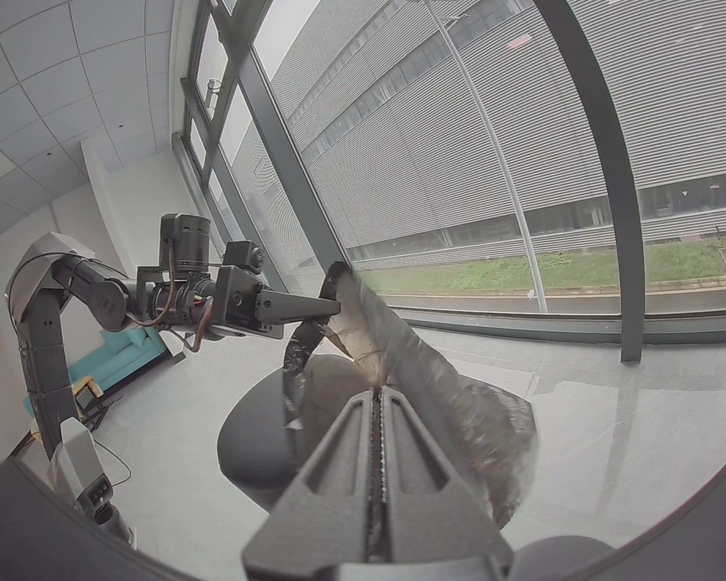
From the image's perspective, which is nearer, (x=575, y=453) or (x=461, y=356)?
(x=575, y=453)

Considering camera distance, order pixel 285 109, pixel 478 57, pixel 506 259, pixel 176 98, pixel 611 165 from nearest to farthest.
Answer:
pixel 611 165, pixel 478 57, pixel 506 259, pixel 285 109, pixel 176 98

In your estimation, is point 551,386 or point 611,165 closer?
point 611,165

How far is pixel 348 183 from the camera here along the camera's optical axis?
128.2cm

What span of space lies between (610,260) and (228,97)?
7.802ft

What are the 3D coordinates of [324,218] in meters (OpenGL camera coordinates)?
(-0.235, 0.427, -1.539)

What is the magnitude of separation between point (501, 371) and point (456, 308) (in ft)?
1.356

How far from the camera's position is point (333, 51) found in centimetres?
87.0

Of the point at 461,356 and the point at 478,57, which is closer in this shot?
the point at 478,57

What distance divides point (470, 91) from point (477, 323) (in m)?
0.883

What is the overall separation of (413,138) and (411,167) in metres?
0.117

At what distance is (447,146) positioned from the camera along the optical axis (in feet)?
2.648

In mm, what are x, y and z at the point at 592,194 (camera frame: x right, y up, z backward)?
(647, 248, -559)

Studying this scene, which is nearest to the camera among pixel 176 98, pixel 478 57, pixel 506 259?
pixel 478 57

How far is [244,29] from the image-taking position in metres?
0.990

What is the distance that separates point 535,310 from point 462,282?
0.324m

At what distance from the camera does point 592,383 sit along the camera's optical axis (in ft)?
1.980

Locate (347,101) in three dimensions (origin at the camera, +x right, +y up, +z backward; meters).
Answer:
(-0.074, 0.824, -0.980)

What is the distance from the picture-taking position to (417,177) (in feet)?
3.181

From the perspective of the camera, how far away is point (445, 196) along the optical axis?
929 millimetres

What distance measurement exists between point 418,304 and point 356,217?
573 mm

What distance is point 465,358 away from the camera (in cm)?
100.3

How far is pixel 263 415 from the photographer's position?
1.483 feet
